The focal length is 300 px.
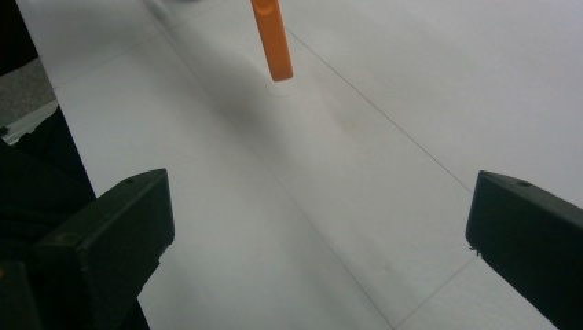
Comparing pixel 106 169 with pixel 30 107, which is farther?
pixel 30 107

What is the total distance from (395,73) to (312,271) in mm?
164

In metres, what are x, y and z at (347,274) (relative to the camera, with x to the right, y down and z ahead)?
(0.033, 0.064, 0.173)

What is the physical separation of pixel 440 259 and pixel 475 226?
9.5 centimetres

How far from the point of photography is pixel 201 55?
265mm

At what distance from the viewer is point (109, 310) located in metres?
0.06

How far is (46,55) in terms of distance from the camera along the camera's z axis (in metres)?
0.28

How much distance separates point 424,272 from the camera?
0.17m

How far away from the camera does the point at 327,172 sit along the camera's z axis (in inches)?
7.99

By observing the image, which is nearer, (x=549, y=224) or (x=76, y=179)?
(x=549, y=224)

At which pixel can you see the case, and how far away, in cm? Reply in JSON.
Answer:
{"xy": [272, 36], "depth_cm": 13.6}

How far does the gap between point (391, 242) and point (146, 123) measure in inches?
7.88

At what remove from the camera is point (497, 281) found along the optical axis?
16.4 cm

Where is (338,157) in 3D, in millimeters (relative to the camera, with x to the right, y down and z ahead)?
(33, -5, 207)

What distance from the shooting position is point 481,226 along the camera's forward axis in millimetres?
87

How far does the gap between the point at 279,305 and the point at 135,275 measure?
11.7 cm

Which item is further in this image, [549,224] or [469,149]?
[469,149]

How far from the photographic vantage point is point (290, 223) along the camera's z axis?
0.621ft
